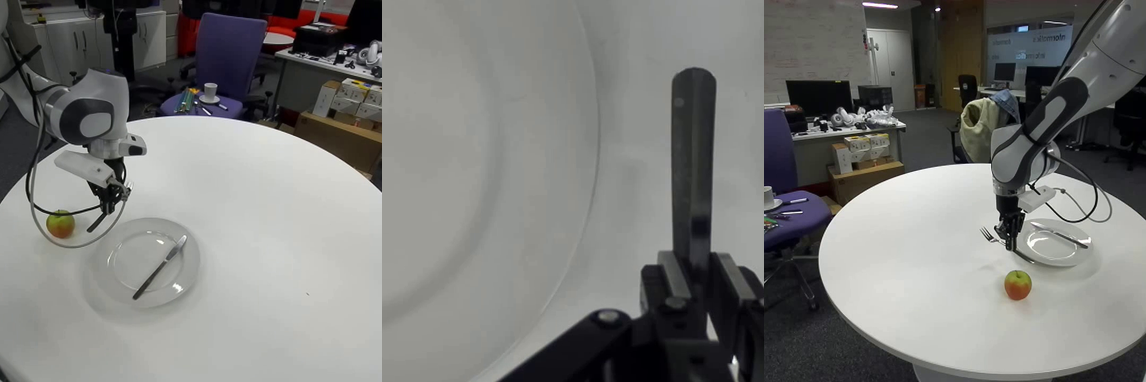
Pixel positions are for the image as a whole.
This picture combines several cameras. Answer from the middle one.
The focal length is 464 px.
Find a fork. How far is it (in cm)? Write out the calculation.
Location: (693, 159)
Endpoints: (690, 266), (694, 68)
Size in the image = √((694 - 690)² + (266 - 68)²) = 198 px
Physical size ≈ 6.9 cm
Depth = focal length × physical size / size in the image = 464 × 6.9 / 198 = 16.2 cm
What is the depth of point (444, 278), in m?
0.211
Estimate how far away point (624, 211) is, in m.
0.221
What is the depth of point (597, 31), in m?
0.207
